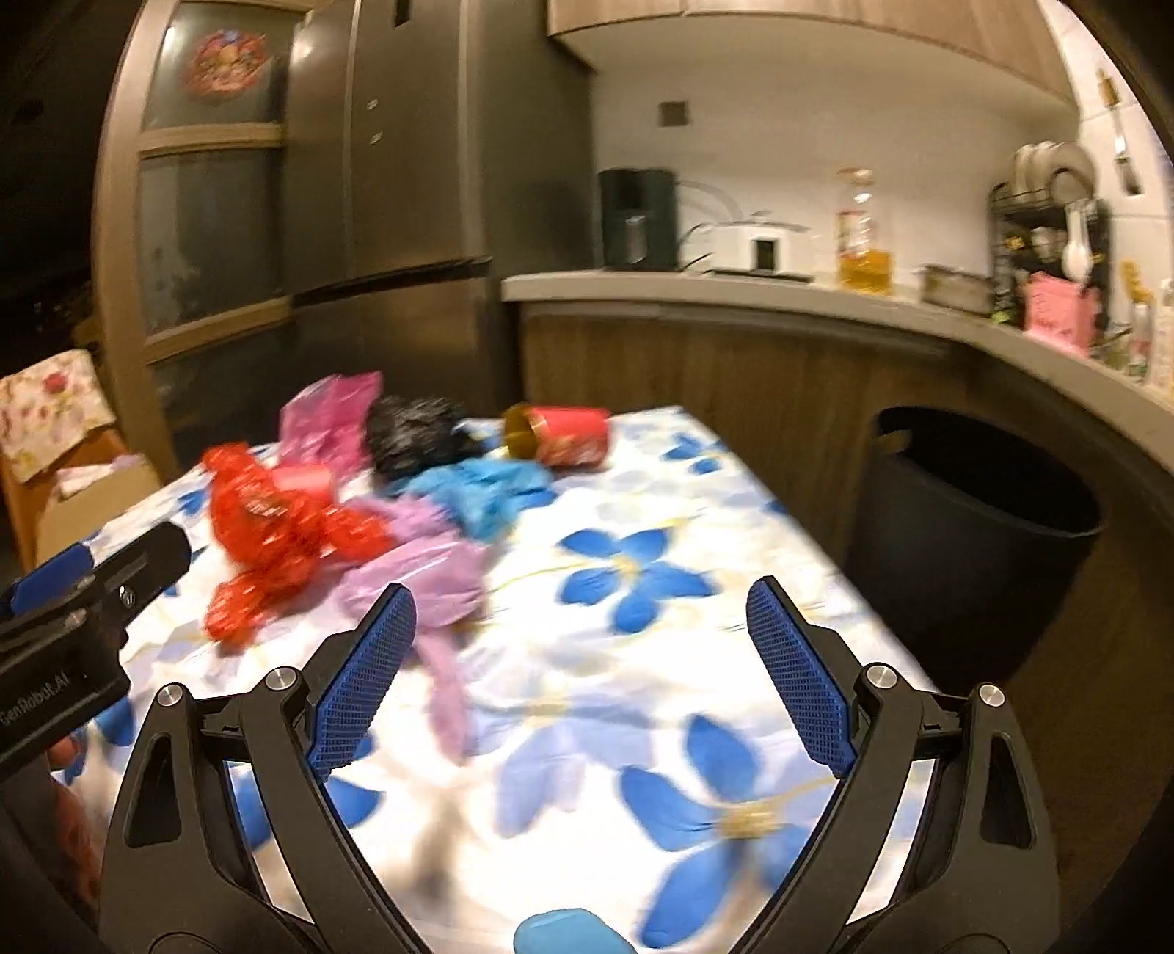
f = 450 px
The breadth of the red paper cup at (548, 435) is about five centimetres.
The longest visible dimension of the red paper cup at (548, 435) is ten centimetres.
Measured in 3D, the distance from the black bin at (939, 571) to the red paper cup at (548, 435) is thirty centimetres.
